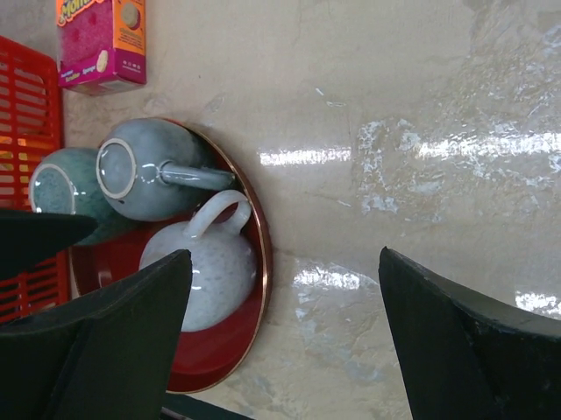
### If the grey-blue mug seen at (156, 174) were stacked directly on top of the teal mug seen at (63, 184), which way would the grey-blue mug seen at (156, 174) have to shift sideways in the image: left or right?
Left.

### If the teal mug seen at (63, 184) and the grey-blue mug seen at (156, 174) got mixed up and traded places, where would the grey-blue mug seen at (156, 174) sit relative to the teal mug seen at (63, 184) afterward, left or right?
Left.

